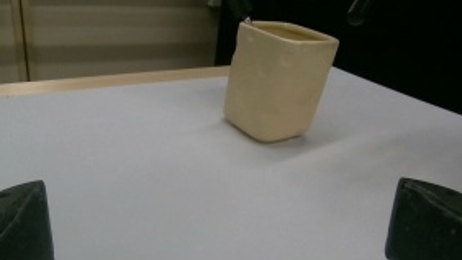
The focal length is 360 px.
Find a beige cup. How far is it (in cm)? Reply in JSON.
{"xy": [284, 58], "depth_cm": 32.8}
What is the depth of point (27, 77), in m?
1.448
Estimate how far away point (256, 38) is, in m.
0.342
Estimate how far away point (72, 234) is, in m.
0.235
